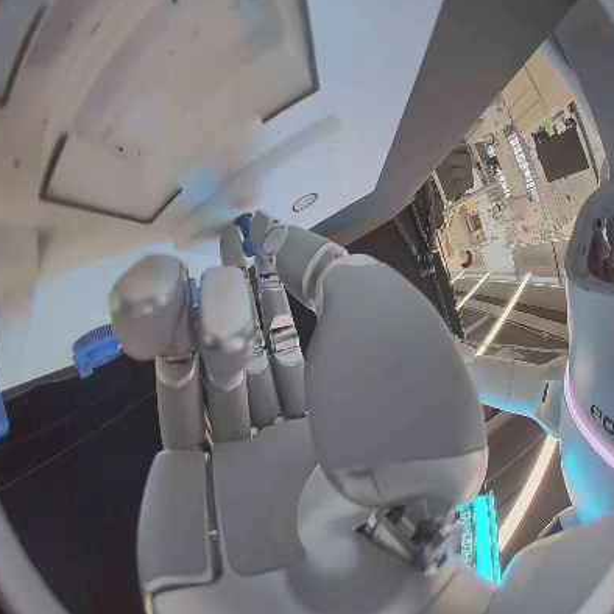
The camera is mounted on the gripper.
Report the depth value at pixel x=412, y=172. 25.5 cm
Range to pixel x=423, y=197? 57.6 cm
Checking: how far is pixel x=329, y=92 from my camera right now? 7.2 cm
